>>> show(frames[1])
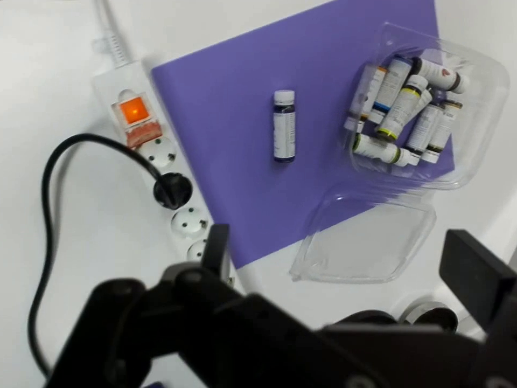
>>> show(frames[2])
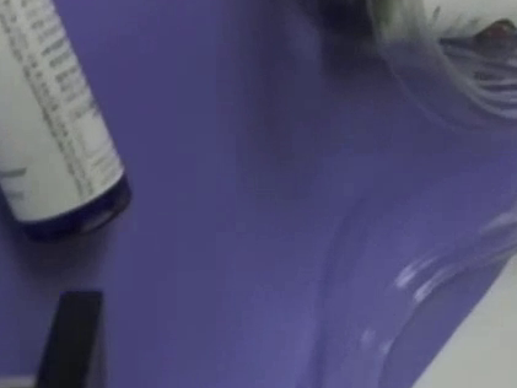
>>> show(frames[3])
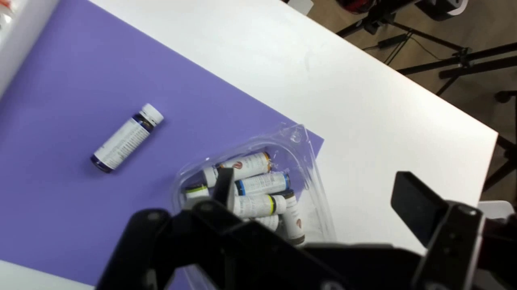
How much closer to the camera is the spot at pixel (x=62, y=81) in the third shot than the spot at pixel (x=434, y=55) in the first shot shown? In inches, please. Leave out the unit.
7.1

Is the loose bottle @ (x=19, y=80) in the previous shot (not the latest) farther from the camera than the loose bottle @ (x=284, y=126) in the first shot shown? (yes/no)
No

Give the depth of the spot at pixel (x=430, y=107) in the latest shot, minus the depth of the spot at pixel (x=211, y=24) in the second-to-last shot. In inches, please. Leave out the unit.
9.8

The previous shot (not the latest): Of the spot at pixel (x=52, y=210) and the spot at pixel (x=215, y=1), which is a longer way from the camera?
spot at pixel (x=215, y=1)

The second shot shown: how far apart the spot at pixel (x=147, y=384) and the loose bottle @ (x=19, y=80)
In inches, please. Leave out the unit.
3.4

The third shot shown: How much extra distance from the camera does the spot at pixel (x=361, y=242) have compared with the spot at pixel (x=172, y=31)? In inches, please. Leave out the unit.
4.0

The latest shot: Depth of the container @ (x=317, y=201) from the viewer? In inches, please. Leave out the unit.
15.6

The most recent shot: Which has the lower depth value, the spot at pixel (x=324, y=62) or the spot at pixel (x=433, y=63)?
spot at pixel (x=324, y=62)

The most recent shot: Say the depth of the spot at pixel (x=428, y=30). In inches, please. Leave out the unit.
58.0

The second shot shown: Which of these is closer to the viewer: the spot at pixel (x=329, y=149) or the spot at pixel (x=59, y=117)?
spot at pixel (x=59, y=117)

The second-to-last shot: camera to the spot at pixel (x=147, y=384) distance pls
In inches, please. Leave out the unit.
8.4

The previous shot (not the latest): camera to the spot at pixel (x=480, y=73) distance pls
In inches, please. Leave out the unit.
10.3

